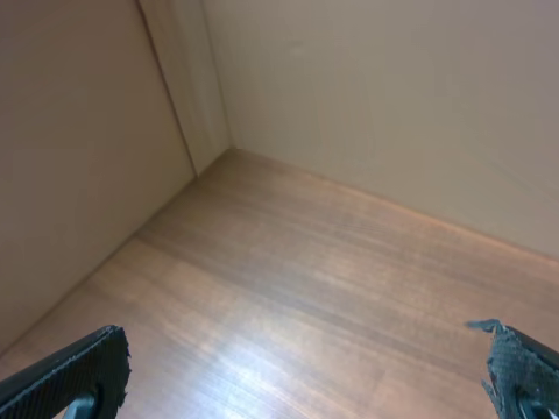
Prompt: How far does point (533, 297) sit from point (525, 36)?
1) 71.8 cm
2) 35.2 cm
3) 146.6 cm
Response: 2) 35.2 cm

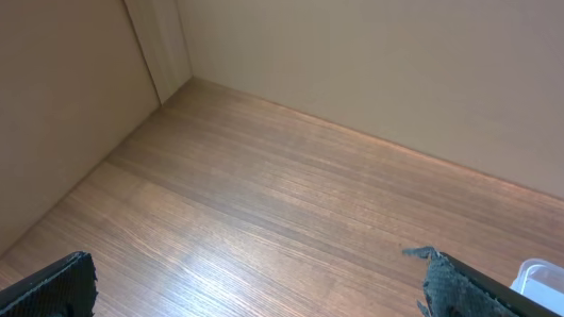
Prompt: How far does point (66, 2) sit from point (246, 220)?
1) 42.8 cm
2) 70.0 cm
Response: 1) 42.8 cm

